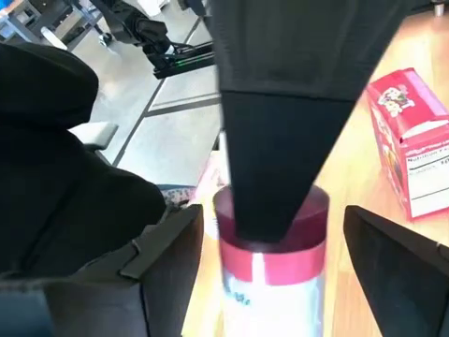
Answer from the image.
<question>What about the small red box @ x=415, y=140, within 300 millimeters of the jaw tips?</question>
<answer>yes</answer>
